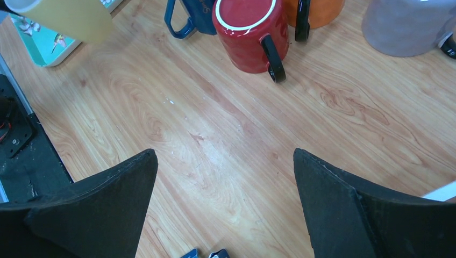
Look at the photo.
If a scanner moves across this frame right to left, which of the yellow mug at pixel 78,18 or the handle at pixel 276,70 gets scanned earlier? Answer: the handle
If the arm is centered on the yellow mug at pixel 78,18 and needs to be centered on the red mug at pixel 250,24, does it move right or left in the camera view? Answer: right
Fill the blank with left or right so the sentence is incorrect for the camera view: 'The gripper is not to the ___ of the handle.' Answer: left
